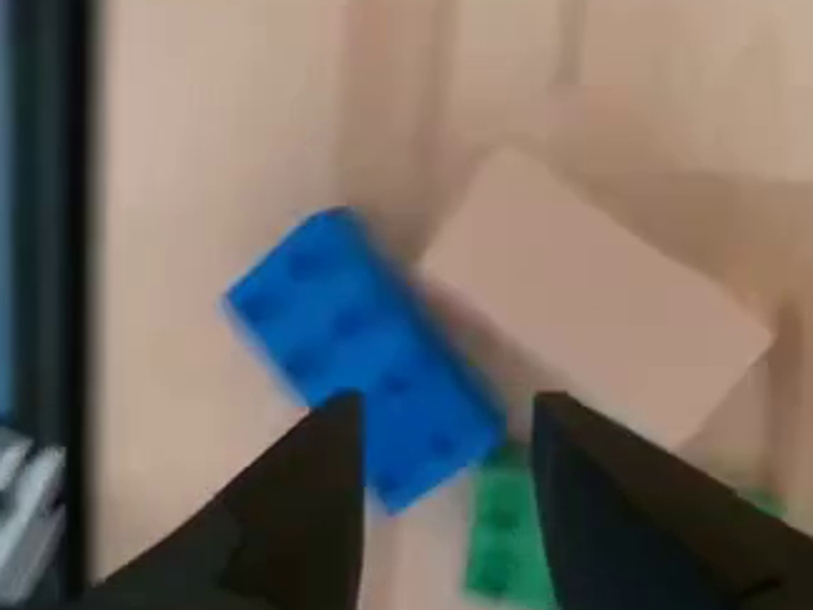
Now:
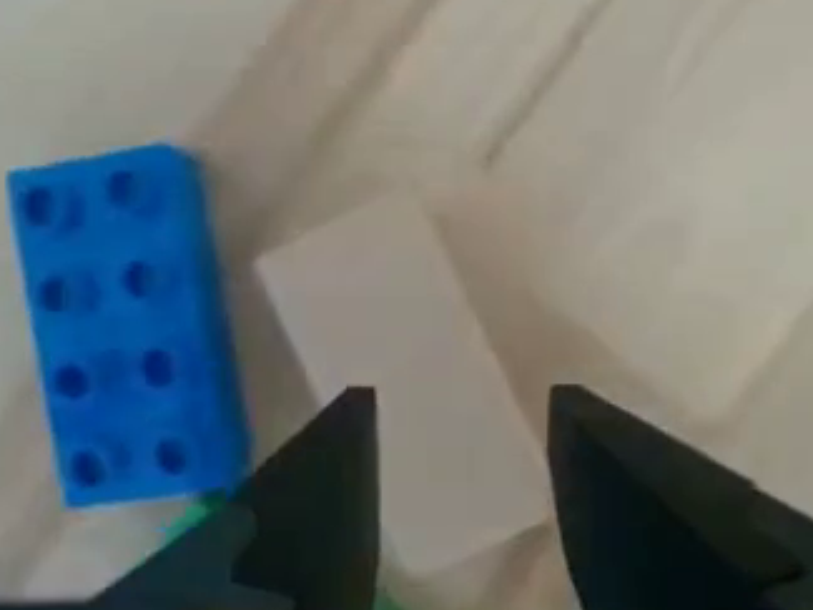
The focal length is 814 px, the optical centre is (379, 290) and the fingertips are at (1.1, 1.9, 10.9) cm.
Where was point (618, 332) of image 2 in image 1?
[762, 160]
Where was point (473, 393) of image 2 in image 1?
[647, 280]
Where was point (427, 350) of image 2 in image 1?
[589, 265]
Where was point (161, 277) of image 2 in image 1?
[363, 315]
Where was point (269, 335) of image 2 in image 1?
[472, 315]
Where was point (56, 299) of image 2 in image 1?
[298, 370]
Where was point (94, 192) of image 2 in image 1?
[283, 277]
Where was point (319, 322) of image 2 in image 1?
[496, 287]
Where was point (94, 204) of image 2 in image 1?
[288, 287]
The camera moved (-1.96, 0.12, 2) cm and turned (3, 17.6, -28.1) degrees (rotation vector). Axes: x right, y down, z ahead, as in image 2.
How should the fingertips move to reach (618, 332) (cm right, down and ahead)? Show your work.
Match in image 1: (762, 160)
Lens distortion: small
Corrected for the turn = (762, 160) rotated by (-3, -17.6, 28.1) degrees = (500, 332)
Disparity in x = 500 - 618 = -118 px
Pixels from centre = 500 - 379 = 121 px
Depth = (focal length × move right - pixels from centre × move ahead) / disparity = (814 × (-1.96) - 121 × 2) / (-118) = (-1595.44 - 242) / (-118) = -1837.44 / (-118) = 15.6 cm
Right of the camera = (x - centre x) × depth / focal length = (618 - 379) × 15.6 / 814 = 4.6 cm
Down from the camera = (y - centre y) × depth / focal length = (332 - 290) × 15.6 / 814 = 0.8 cm
Offset = (right, down, depth) - fingertips = (4.6, 0.8, 15.6) - (1.1, 1.9, 10.9) = (3.5, -1.1, 4.7) cm
Would the fingertips close on that exact spot? no
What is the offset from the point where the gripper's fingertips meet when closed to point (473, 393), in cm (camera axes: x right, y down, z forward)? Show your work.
Match in image 1: (647, 280)
Lens distortion: small
Corrected for the turn = (647, 280) rotated by (-3, -17.6, 28.1) degrees = (362, 384)
Disparity in x = 362 - 473 = -111 px
Pixels from centre = 362 - 379 = -17 px
Depth = (focal length × move right - pixels from centre × move ahead) / disparity = (814 × (-1.96) - (-17) × 2) / (-111) = (-1595.44 - (-34)) / (-111) = -1561.44 / (-111) = 14.1 cm
Right of the camera = (x - centre x) × depth / focal length = (473 - 379) × 14.1 / 814 = 1.6 cm
Down from the camera = (y - centre y) × depth / focal length = (393 - 290) × 14.1 / 814 = 1.8 cm
Offset = (right, down, depth) - fingertips = (1.6, 1.8, 14.1) - (1.1, 1.9, 10.9) = (0.5, -0.1, 3.2) cm
Would the fingertips close on that exact spot? no
